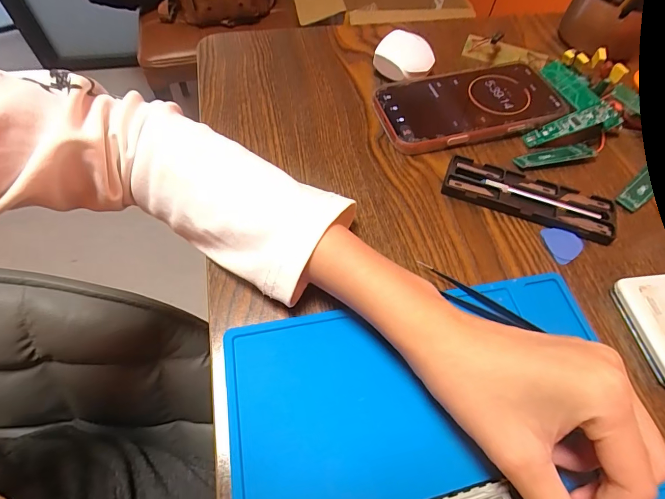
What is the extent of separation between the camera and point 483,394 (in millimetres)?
172

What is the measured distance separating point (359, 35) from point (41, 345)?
475 mm

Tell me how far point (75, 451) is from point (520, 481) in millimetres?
435

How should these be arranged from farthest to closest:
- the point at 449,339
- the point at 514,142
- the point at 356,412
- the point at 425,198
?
the point at 514,142 > the point at 425,198 > the point at 356,412 > the point at 449,339

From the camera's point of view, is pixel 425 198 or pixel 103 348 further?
pixel 103 348

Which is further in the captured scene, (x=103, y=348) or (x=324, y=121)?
(x=103, y=348)

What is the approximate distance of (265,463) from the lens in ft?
0.646

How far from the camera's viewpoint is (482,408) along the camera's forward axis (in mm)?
171

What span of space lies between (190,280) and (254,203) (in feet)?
3.451

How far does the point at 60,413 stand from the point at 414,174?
504 millimetres

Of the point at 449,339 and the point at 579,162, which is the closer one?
the point at 449,339

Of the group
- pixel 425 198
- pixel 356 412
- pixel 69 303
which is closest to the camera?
pixel 356 412

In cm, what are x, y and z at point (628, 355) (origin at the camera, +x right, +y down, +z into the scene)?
(18.5, 6.6, 23.5)

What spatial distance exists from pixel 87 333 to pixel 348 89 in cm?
37.7

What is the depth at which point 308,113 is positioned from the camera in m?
0.338

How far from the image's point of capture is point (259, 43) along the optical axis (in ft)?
1.260

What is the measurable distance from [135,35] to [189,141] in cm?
112.2

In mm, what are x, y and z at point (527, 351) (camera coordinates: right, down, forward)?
(89, 46, 171)

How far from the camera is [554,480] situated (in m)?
0.160

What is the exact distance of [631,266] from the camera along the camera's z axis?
0.889 feet

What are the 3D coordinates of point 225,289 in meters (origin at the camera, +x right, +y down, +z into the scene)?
(-0.070, 0.026, 0.245)

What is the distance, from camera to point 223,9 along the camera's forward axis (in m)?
0.894

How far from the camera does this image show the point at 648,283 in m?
0.250
